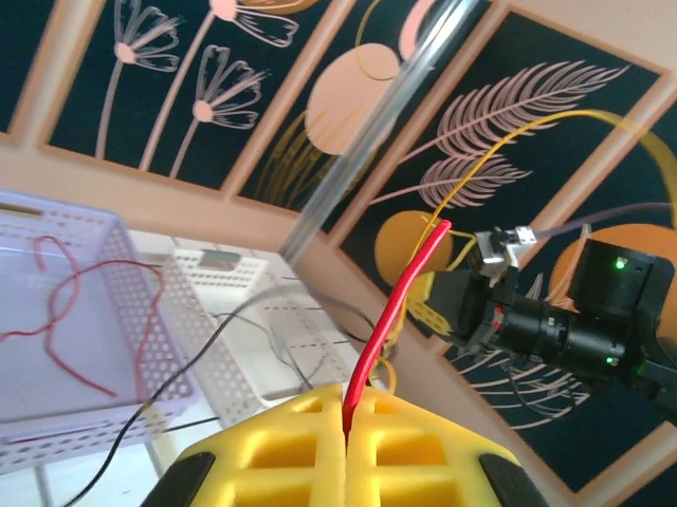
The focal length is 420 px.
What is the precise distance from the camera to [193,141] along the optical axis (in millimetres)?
721

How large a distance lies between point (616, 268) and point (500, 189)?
47.8 centimetres

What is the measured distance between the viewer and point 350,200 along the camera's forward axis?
100.4 centimetres

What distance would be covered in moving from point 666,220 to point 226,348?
0.688m

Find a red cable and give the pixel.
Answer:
[394, 306]

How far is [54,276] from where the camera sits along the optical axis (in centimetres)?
54.5

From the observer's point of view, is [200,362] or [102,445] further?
[200,362]

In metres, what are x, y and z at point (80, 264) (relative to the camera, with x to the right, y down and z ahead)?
(-0.364, 0.012, 0.591)

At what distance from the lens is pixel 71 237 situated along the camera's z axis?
57.8 cm

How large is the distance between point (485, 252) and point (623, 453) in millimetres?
488

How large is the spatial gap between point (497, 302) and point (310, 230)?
0.720 meters

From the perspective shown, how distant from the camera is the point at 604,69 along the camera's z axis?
715mm

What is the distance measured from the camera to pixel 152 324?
0.494m

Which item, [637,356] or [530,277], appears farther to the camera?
[530,277]

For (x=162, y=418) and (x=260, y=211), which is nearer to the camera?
(x=162, y=418)

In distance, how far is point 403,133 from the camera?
0.936m

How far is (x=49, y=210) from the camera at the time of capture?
54.0 centimetres

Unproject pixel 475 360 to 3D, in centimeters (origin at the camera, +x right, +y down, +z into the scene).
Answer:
(26.6, 20.1, 79.9)
